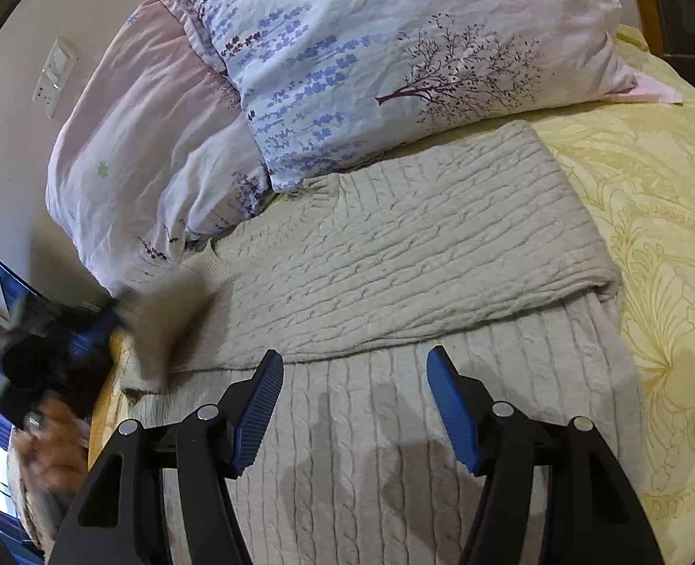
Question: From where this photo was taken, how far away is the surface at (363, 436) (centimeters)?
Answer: roughly 13.8 cm

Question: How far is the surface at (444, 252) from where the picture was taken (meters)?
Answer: roughly 0.167 m

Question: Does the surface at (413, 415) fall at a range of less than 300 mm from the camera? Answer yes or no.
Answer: yes

